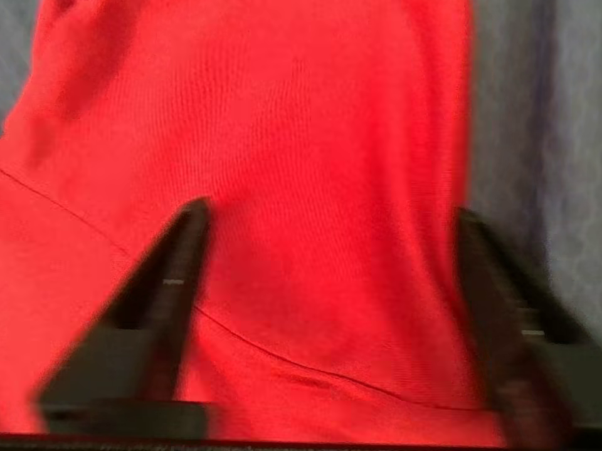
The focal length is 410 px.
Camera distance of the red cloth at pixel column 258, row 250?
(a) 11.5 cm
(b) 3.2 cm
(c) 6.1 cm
a
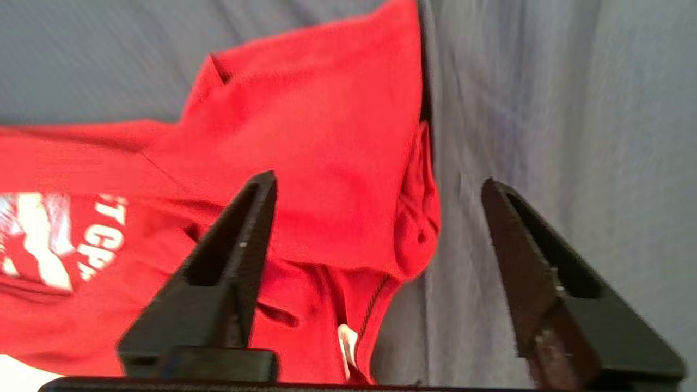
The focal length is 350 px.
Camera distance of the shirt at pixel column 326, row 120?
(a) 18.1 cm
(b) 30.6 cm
a
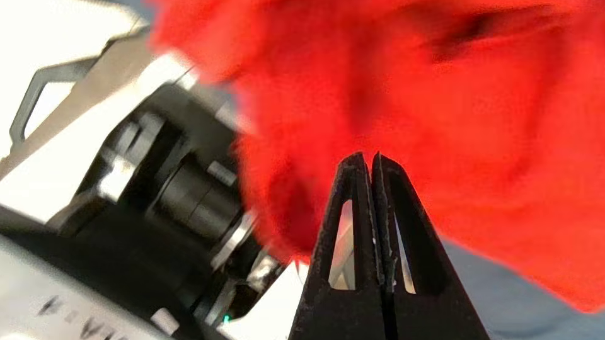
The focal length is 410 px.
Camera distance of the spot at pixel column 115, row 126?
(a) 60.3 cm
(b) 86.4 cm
a
